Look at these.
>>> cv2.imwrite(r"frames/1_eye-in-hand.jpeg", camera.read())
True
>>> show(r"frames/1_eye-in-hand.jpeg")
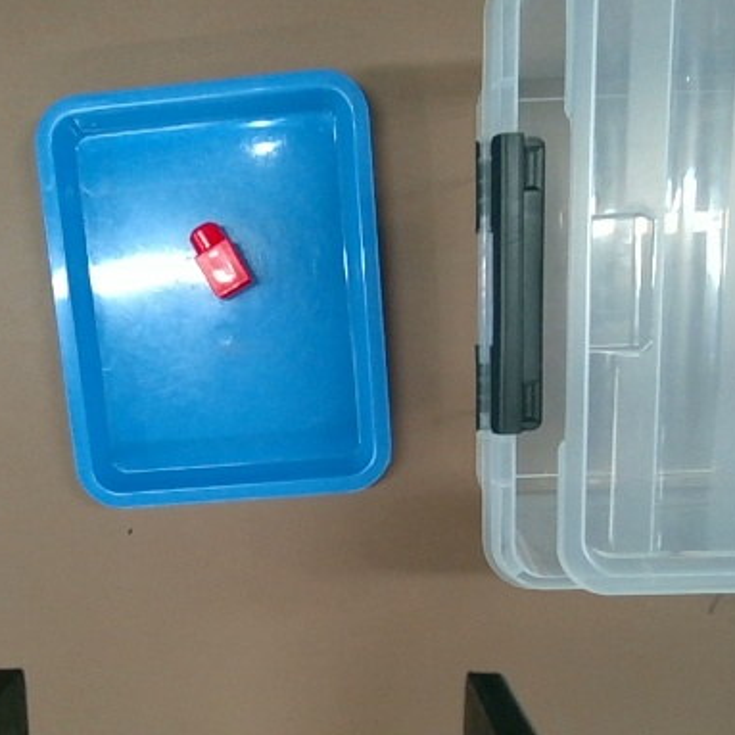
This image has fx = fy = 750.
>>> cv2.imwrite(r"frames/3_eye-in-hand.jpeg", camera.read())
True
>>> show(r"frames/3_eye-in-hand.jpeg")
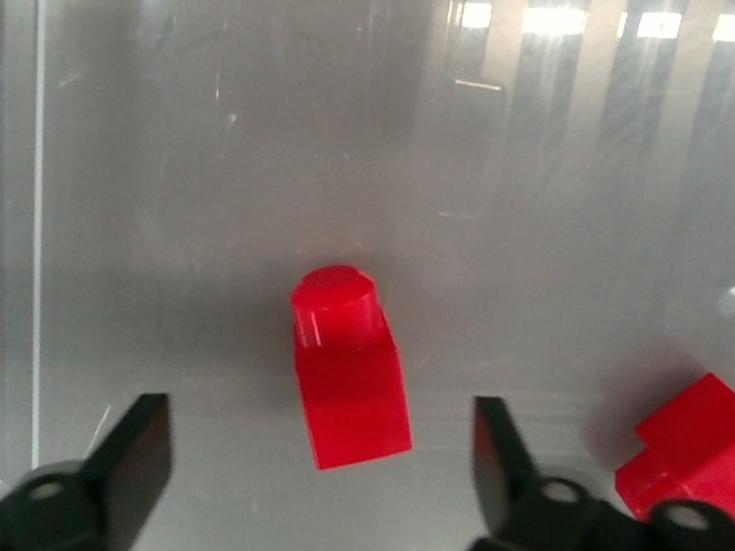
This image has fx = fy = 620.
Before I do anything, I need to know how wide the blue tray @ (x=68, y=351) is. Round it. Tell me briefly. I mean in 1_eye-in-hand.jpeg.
Probably around 27 centimetres.
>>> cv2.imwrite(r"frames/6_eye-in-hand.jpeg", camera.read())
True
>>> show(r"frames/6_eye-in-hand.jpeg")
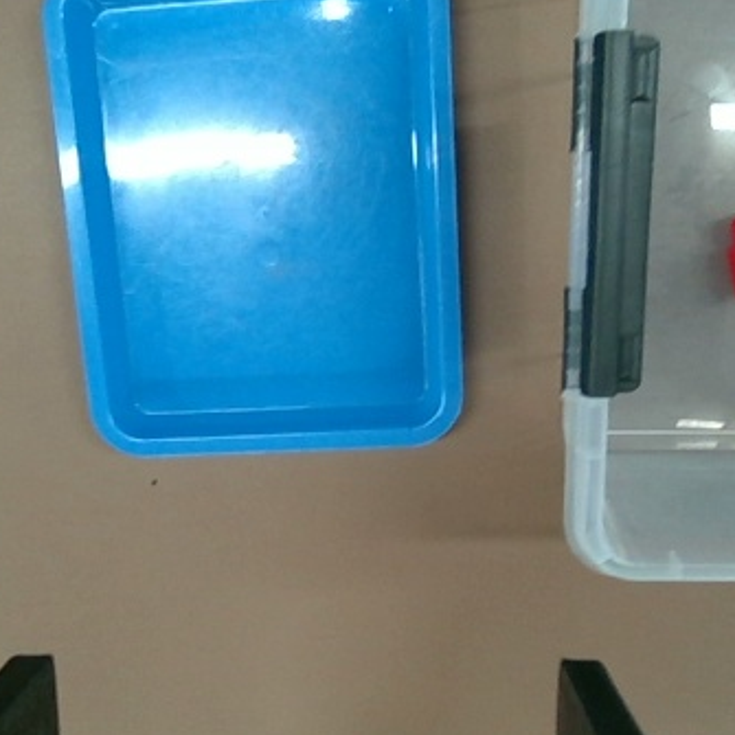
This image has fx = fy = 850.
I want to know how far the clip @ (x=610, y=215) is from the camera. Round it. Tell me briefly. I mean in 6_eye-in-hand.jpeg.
Close to 42 centimetres.
